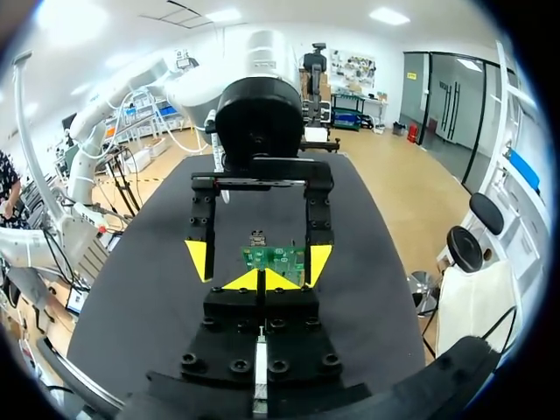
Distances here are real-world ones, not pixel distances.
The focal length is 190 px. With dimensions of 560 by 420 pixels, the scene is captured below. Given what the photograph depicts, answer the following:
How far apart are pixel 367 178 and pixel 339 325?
6.709 ft

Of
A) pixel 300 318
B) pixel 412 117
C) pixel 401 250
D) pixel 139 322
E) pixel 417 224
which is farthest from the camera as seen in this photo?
pixel 412 117

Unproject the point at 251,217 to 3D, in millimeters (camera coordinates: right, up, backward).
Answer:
(-39, -31, -429)

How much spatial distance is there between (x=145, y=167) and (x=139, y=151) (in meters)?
0.41

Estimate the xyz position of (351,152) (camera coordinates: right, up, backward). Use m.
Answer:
(1.218, 0.758, -2.454)

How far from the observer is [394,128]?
326.9 centimetres

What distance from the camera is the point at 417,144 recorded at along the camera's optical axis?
2915 mm

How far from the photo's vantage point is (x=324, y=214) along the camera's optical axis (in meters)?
0.16

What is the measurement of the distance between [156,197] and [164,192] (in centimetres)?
3.5

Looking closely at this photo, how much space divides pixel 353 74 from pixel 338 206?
4.11 meters

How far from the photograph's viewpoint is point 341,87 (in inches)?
124.49

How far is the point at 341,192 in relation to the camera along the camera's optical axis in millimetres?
486

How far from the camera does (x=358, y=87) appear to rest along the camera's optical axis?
3.11 meters

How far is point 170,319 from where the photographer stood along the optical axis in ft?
0.77

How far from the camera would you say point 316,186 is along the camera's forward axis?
0.539 ft

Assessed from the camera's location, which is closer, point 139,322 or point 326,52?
point 139,322

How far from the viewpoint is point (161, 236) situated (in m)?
0.39

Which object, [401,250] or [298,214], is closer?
[298,214]

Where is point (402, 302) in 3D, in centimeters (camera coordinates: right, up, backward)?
(23.5, -17.3, -22.7)

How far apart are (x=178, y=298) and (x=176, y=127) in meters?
4.65

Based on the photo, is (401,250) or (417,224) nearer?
(401,250)

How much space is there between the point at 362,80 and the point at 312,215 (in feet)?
14.56

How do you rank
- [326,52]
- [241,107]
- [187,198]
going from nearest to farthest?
[241,107], [187,198], [326,52]
